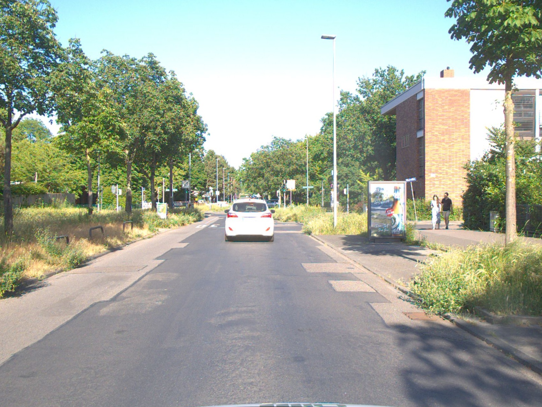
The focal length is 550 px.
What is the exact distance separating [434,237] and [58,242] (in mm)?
12186

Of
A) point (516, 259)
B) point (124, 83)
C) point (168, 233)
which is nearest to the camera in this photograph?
point (516, 259)

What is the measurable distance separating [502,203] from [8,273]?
1787 centimetres

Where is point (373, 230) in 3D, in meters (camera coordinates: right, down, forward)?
(3.50, 0.86, 18.57)

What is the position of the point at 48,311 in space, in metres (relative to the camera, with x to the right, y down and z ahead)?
(-3.18, 1.47, 7.86)

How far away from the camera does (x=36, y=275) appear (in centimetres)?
1114

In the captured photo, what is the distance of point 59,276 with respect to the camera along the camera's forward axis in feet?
38.3

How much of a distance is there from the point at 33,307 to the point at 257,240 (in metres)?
12.0

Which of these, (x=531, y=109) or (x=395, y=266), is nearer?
(x=395, y=266)

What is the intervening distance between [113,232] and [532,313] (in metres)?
16.2

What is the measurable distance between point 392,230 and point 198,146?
2767 cm

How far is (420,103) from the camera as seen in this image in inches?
1724

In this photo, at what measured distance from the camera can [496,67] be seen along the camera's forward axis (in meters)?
10.1

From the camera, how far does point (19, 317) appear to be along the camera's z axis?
24.7ft

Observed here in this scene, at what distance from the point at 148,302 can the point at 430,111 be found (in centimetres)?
3722

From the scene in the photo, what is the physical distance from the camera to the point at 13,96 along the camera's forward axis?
16.8m

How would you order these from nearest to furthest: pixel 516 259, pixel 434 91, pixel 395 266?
pixel 516 259
pixel 395 266
pixel 434 91

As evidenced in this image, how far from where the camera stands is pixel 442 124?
42.0m

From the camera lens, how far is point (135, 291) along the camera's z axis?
9.22m

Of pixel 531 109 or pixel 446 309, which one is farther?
pixel 531 109

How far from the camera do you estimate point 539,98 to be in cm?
4239

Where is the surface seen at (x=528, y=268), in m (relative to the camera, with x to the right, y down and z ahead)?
(3.41, 0.82, 7.22)

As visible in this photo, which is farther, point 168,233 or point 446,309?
point 168,233
